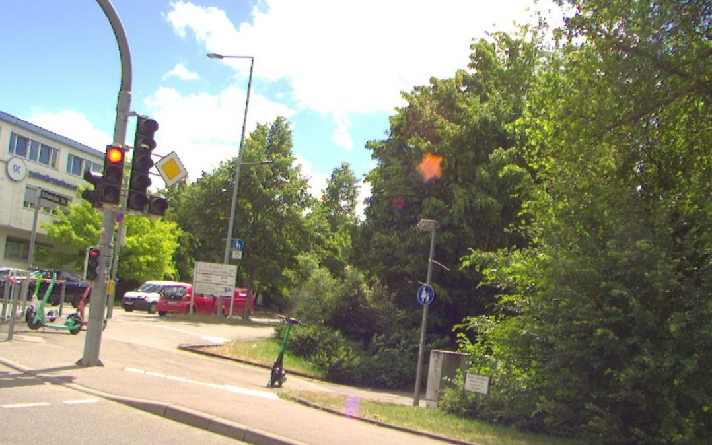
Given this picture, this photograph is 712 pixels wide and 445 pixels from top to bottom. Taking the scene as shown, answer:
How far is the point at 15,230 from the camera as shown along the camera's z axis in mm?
44104

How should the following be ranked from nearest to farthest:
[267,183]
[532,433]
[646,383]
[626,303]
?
1. [646,383]
2. [626,303]
3. [532,433]
4. [267,183]

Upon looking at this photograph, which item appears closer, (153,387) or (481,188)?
(153,387)

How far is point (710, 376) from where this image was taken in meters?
7.50

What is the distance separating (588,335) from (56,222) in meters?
44.3

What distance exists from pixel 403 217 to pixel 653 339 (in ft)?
53.6

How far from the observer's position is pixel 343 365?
60.7 ft

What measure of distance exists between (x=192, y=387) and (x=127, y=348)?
14.0 ft

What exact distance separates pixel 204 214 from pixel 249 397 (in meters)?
18.4

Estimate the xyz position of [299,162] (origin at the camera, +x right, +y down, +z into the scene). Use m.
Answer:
(-2.49, -2.52, 29.28)

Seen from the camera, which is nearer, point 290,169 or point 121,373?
point 121,373

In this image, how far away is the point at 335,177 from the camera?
3645 cm

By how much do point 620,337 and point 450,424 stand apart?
10.0ft

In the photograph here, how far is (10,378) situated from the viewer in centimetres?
799

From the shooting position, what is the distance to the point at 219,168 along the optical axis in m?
27.9

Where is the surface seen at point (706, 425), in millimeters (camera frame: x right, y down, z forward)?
(4457, 2476, 7997)

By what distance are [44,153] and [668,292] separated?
4704cm

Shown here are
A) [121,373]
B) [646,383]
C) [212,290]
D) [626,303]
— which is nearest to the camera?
[646,383]

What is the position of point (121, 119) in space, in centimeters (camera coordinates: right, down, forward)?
(-344, -144, 987)

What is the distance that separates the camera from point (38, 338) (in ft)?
39.3

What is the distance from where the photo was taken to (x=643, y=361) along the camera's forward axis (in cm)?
716

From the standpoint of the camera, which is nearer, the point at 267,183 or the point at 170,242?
the point at 267,183

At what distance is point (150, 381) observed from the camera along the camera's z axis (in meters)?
8.88
